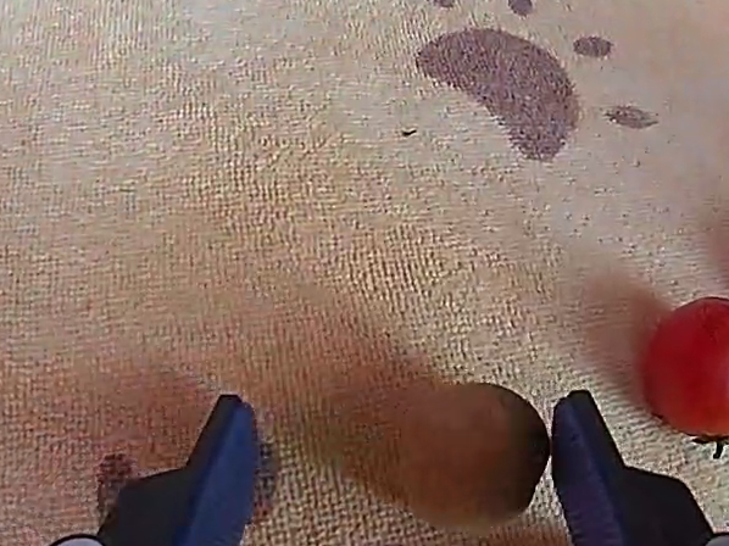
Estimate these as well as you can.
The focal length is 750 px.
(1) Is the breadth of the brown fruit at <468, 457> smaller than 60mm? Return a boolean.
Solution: true
